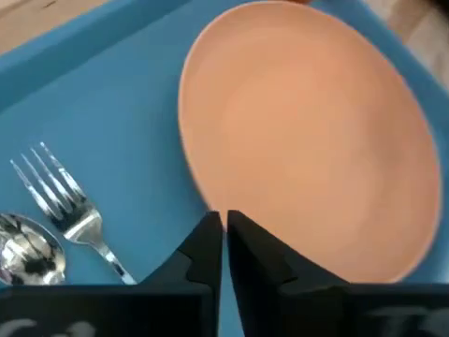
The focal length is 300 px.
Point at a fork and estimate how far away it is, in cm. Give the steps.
Position in the image: (73, 213)
Opposite edges: (61, 231), (94, 205)
Size in pixels = sqrt((94 - 61)^2 + (231 - 205)^2) = 42 px
True size: about 2.5 cm
Distance from the camera = focal length * true size / size in pixels = 300 * 2.5 / 42 = 17.9 cm
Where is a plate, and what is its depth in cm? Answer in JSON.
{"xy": [308, 140], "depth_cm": 27.6}
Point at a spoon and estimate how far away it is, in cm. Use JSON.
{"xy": [19, 248], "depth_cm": 17.1}
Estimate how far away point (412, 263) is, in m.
0.233
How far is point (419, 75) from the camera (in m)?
0.344
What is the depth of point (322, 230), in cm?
25.2
